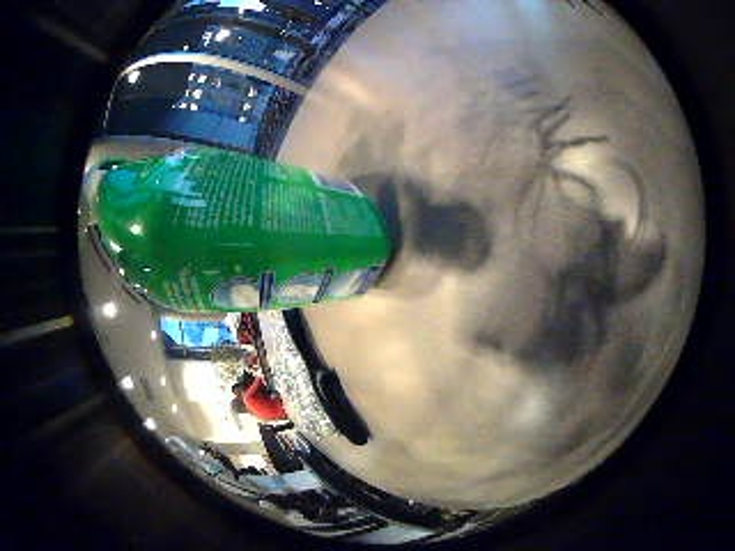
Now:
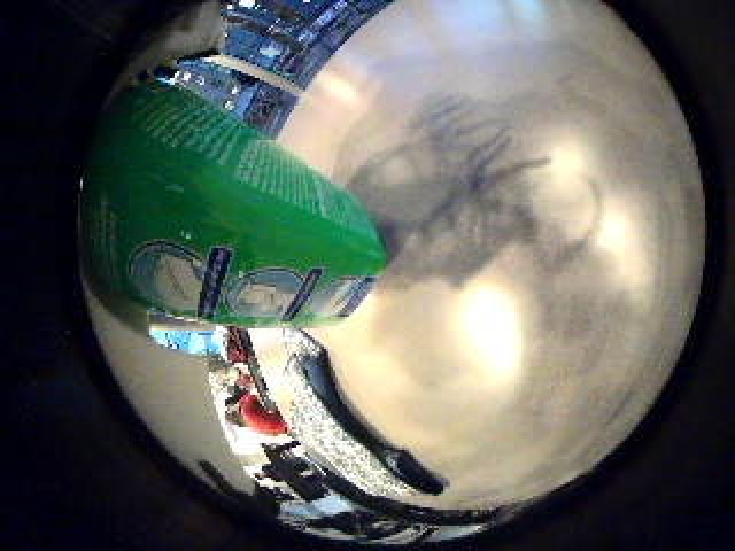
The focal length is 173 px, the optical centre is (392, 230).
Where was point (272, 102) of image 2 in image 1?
[287, 103]
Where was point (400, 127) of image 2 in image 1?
[344, 116]
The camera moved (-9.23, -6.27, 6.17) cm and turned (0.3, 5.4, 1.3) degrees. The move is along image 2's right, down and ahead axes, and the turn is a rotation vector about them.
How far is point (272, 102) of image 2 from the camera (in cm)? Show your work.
Match in image 1: (287, 103)
Lens distortion: too large to triangulate
Depth ≈ 201.3 cm
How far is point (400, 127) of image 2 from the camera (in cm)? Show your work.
Match in image 1: (344, 116)
Lens distortion: too large to triangulate
Depth ≈ 13.3 cm
